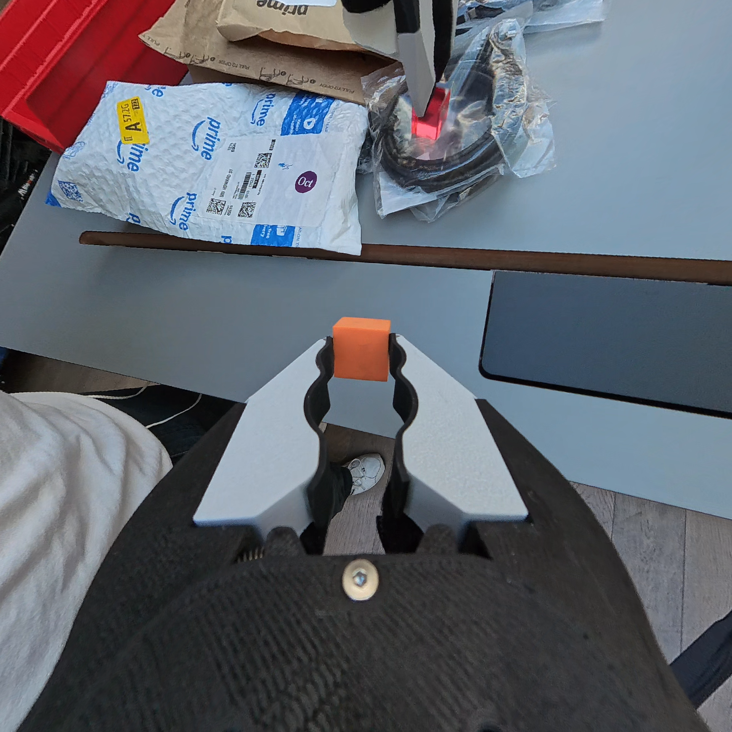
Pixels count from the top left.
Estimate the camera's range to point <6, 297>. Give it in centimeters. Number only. 43.0
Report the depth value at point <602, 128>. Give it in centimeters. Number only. 27.2
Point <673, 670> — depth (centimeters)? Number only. 78.0
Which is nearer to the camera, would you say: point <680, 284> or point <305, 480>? point <305, 480>
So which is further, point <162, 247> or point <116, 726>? point <162, 247>
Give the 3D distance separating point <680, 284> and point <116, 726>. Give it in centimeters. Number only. 34.1
